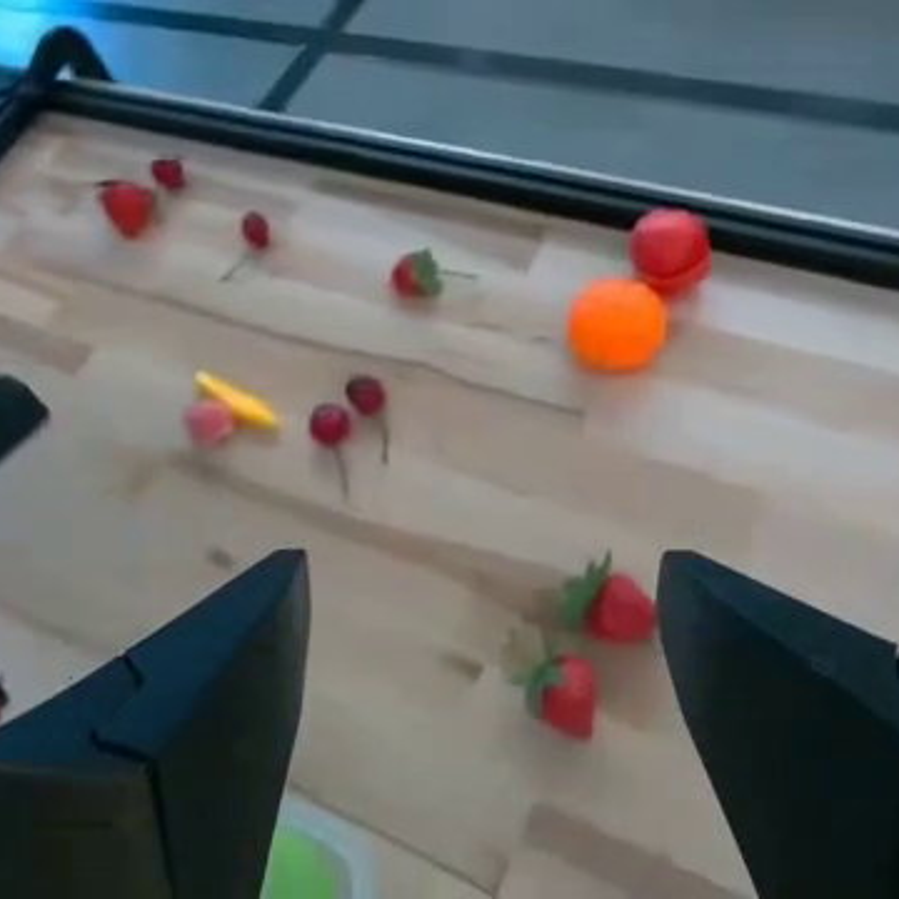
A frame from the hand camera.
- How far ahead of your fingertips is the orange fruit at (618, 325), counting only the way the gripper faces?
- around 32.3 centimetres
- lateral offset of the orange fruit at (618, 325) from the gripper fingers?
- right 8.7 centimetres
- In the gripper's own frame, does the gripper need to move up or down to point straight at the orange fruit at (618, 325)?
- down
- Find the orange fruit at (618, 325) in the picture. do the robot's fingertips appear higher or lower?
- lower
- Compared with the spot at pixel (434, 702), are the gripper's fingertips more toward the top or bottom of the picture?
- top
